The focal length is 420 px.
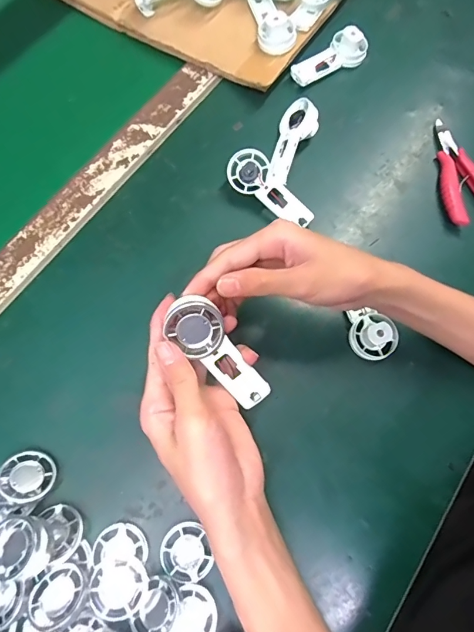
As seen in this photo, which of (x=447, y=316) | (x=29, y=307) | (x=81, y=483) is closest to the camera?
(x=447, y=316)

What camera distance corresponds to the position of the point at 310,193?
1.357 feet

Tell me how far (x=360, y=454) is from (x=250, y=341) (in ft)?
0.43

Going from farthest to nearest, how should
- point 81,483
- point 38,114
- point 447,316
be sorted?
point 38,114
point 81,483
point 447,316

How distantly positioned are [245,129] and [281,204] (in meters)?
0.10

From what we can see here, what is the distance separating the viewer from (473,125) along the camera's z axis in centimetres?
43.2

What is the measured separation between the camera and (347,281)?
28.0cm

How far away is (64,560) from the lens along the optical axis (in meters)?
0.32

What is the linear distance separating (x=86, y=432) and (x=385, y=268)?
270 millimetres

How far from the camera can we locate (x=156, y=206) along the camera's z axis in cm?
40.9

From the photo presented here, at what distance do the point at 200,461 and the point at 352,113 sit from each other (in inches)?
15.12

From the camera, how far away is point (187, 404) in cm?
26.5

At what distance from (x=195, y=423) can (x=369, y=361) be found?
0.588ft

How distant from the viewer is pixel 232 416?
29.8 centimetres

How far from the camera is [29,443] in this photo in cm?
35.4

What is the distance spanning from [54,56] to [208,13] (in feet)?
0.58

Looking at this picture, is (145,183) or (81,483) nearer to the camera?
(81,483)

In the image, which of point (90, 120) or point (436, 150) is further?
point (90, 120)

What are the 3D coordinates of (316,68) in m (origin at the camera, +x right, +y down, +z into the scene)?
(0.089, -0.277, 0.463)

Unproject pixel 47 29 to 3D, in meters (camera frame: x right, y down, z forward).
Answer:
(-0.213, -0.323, 0.480)

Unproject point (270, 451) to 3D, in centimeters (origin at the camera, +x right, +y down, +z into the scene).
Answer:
(2.9, 11.3, 35.4)

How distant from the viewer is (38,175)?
0.49 metres

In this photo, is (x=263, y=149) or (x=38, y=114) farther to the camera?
(x=38, y=114)
